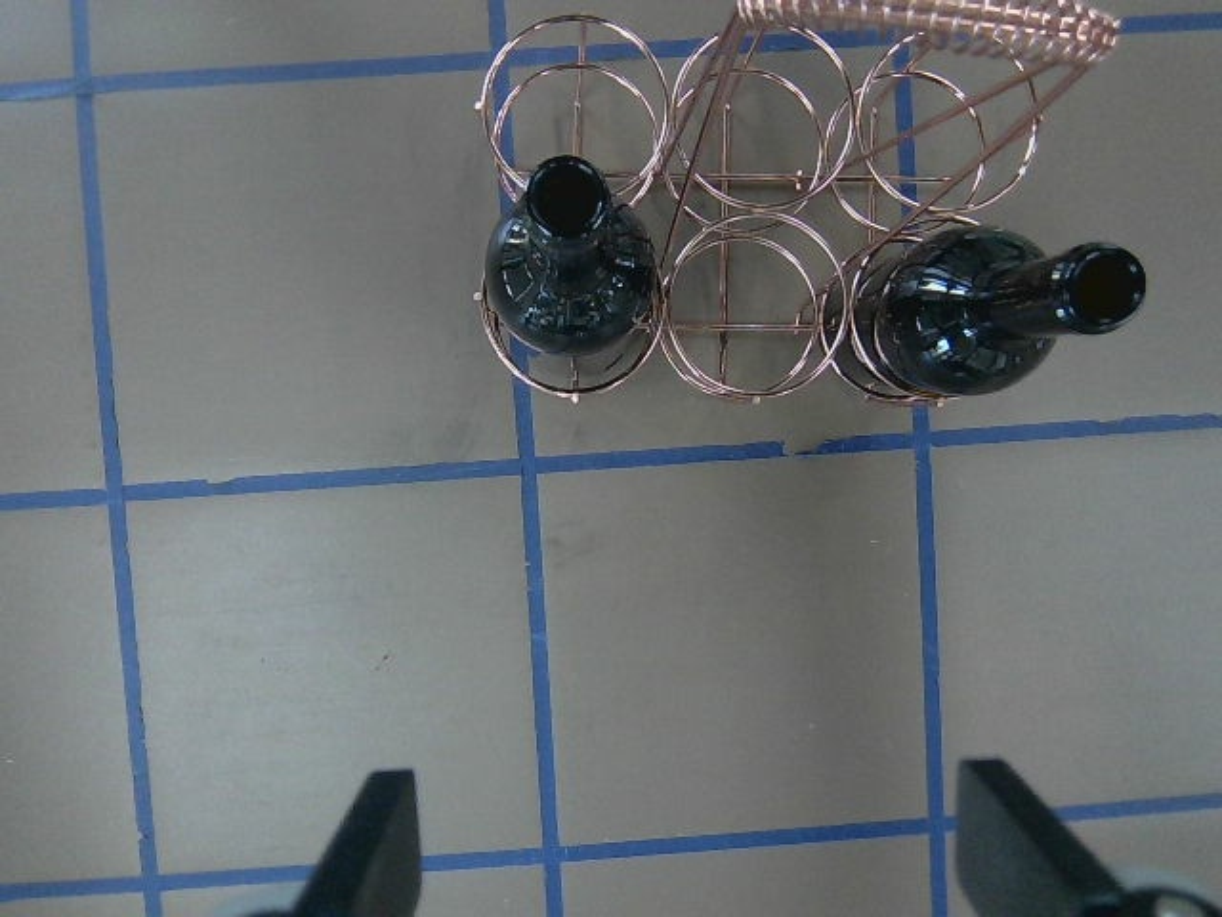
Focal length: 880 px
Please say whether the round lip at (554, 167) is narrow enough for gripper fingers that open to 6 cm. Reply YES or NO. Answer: YES
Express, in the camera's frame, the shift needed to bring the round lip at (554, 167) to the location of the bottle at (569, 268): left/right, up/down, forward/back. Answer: right 0.2 cm / down 2.2 cm / forward 4.5 cm
